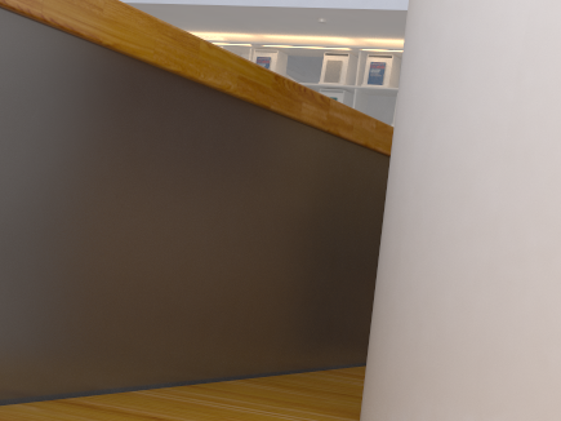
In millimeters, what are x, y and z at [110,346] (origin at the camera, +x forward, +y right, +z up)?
(1254, -185, -149)

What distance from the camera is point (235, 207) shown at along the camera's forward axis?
149 centimetres

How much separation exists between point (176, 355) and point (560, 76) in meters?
0.60

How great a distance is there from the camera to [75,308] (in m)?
1.19

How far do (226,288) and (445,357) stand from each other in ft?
1.57

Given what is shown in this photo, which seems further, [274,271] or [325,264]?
[325,264]

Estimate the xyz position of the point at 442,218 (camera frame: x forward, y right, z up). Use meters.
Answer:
(1.09, 0.15, -0.01)

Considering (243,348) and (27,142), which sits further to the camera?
(243,348)

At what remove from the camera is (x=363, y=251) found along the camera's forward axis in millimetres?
1906

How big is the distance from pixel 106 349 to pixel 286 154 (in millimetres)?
474

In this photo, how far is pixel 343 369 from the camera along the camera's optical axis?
5.96 feet

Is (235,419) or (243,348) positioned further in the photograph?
(243,348)

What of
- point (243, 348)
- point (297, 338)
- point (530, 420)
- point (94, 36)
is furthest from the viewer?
point (297, 338)

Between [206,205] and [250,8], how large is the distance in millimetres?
8241

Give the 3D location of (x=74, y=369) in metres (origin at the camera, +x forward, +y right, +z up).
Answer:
(1.20, -0.21, -0.17)

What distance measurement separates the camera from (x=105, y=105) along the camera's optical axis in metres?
1.21

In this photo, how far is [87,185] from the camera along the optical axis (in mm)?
1195

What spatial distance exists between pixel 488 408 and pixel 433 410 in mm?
59

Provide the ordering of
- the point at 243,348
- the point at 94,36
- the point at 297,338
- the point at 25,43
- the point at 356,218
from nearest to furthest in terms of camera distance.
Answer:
the point at 25,43 → the point at 94,36 → the point at 243,348 → the point at 297,338 → the point at 356,218

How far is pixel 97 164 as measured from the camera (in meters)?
1.21

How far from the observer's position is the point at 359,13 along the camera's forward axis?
9162mm

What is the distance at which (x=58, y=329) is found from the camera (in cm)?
117

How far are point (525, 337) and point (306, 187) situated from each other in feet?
2.31
